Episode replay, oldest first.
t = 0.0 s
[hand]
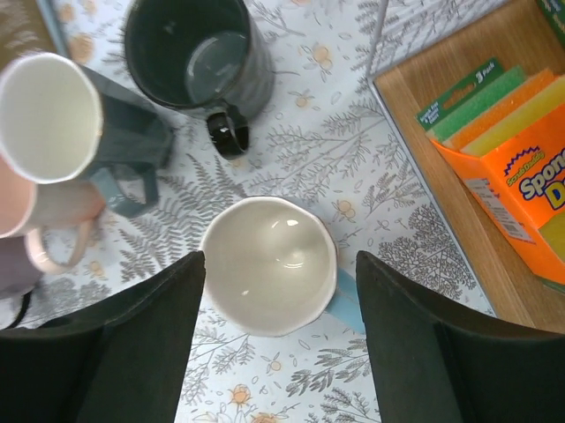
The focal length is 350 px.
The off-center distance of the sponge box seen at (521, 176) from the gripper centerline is 13.8cm right.
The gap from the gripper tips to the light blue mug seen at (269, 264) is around 15.0cm.
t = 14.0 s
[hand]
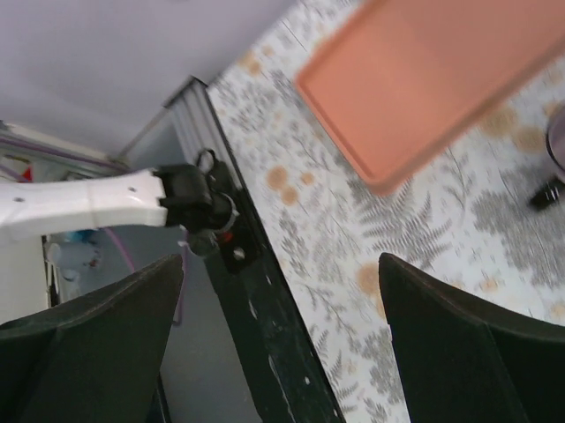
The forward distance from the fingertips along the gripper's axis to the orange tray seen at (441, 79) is 32.3cm.
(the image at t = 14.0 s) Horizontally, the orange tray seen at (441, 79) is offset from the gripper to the right.
